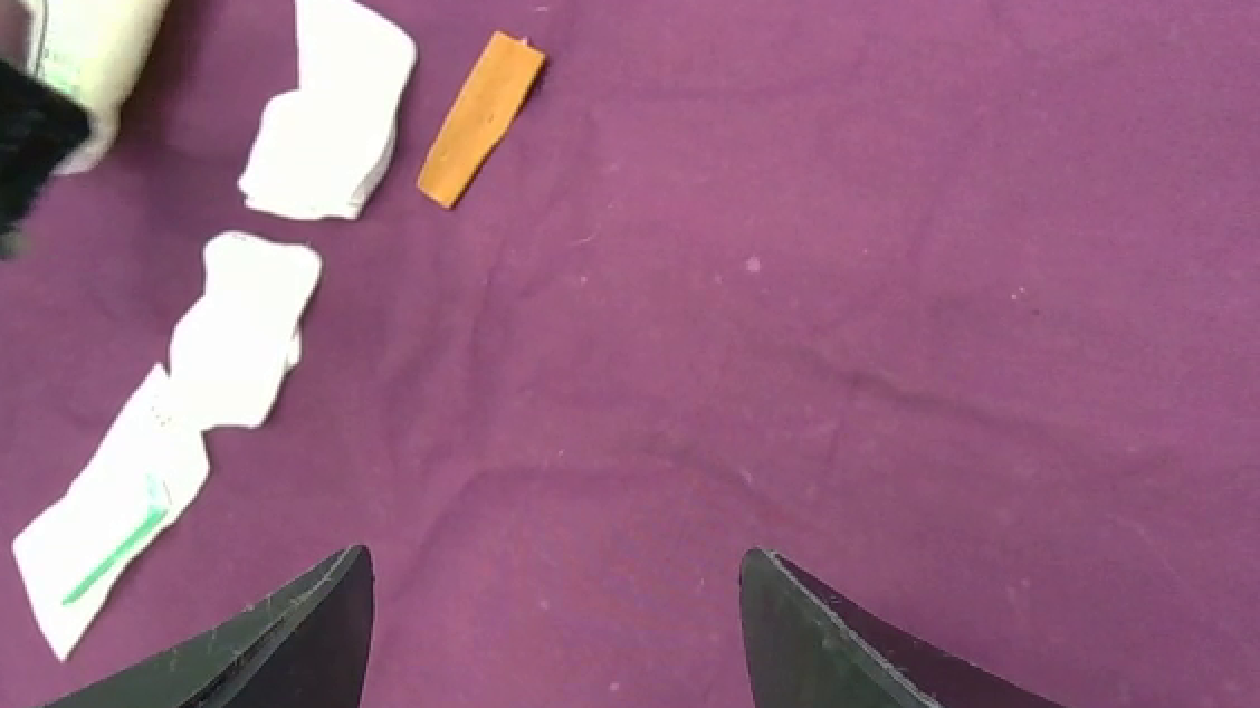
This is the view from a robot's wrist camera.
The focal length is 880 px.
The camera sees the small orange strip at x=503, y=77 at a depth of 28.2 centimetres.
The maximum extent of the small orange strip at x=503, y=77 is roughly 5.7 centimetres.
